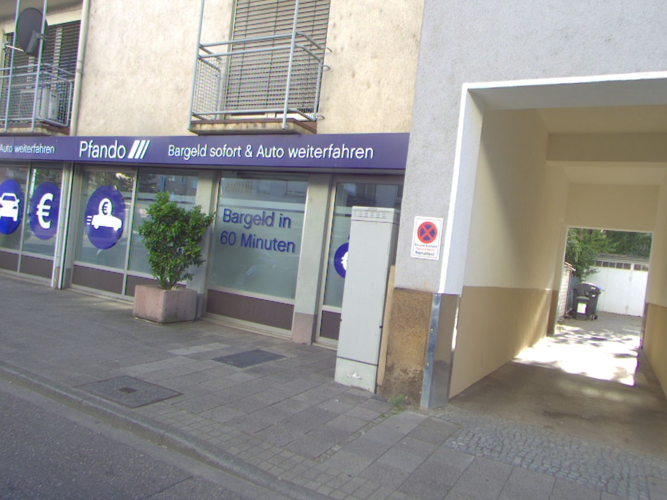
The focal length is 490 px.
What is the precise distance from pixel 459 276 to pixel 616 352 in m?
8.49

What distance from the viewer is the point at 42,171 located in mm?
12771

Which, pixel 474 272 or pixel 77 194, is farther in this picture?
pixel 77 194

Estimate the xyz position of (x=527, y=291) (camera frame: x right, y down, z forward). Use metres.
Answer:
(3.64, 0.75, 9.06)

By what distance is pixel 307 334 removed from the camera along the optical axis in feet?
23.7

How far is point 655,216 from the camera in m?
12.6

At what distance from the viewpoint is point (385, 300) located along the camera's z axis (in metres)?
5.16

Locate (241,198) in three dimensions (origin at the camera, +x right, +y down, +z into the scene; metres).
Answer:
(-1.63, -0.87, 8.93)

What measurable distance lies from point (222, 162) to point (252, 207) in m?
1.17

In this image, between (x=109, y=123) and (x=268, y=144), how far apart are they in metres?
4.33

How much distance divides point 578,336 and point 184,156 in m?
11.7

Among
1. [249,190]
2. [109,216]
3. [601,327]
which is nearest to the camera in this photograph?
[249,190]

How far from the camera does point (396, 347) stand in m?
4.92

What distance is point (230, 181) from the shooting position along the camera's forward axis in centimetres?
867

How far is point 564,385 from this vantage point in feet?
22.1

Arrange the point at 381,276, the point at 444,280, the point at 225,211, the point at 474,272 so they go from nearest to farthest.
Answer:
the point at 444,280
the point at 381,276
the point at 474,272
the point at 225,211

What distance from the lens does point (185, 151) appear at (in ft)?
26.4

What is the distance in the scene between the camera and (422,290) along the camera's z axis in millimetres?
4917

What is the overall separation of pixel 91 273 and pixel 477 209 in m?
7.73

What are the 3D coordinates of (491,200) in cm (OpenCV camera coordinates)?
(196, -59, 605)

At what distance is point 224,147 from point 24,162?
18.9 ft

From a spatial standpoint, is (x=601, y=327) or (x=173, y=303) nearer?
(x=173, y=303)

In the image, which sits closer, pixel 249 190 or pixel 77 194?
pixel 249 190
